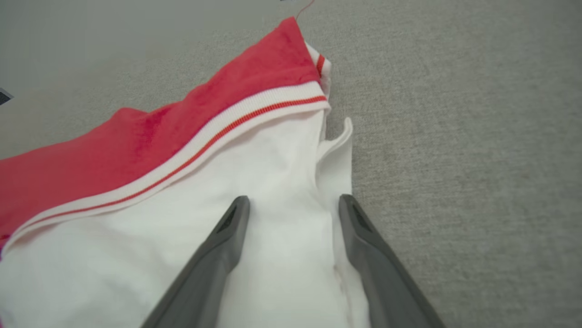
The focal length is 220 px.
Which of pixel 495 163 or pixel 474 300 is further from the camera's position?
pixel 495 163

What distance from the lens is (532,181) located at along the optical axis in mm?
81

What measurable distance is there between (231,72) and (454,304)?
13.0cm

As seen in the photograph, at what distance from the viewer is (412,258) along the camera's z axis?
3.05 inches

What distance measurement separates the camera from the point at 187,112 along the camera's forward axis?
0.394ft

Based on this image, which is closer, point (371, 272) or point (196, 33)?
point (371, 272)

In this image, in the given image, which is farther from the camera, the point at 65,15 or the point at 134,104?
the point at 65,15

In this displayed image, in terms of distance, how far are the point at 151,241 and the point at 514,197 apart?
150 mm

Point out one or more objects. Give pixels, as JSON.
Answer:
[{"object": "white panel", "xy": [282, 182]}]

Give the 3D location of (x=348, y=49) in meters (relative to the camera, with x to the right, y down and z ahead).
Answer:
(0.040, -0.077, 0.153)

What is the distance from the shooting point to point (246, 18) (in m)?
0.23

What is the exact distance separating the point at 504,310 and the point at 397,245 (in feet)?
0.11

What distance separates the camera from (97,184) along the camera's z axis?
123 mm

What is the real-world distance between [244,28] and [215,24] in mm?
54

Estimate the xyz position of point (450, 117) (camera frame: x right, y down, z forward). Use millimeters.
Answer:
(75, -21, 104)

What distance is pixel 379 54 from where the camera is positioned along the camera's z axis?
0.465 feet

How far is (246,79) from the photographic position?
0.11m

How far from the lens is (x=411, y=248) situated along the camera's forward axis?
7.9 cm
